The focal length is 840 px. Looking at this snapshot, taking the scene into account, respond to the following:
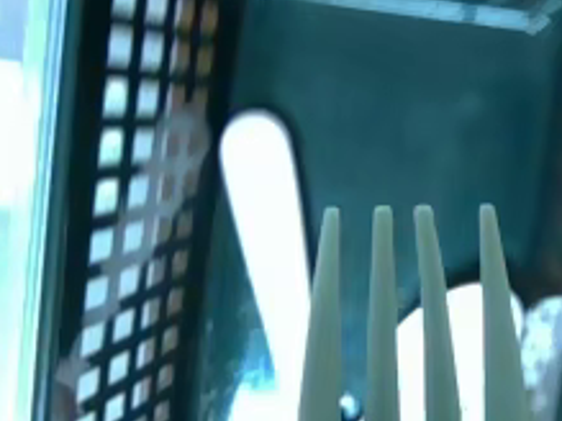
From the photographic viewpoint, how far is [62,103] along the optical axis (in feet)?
0.631

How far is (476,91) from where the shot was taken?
24.7 cm

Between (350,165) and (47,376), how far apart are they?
0.107 meters

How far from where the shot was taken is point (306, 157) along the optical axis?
0.263 metres

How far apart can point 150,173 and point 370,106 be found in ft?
0.230

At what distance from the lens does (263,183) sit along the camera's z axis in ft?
0.860

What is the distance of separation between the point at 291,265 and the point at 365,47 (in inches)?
2.78

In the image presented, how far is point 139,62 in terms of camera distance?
217 mm

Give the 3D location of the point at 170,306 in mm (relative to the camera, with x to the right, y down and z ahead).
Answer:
(-32, 29, 259)

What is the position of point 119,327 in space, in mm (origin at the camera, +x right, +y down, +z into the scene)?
(-42, 32, 233)

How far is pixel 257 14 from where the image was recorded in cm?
26.4

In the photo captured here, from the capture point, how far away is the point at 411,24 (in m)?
0.250

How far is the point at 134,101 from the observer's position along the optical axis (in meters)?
0.219

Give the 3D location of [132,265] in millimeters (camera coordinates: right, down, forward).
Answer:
(-39, 15, 233)

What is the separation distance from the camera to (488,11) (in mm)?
242
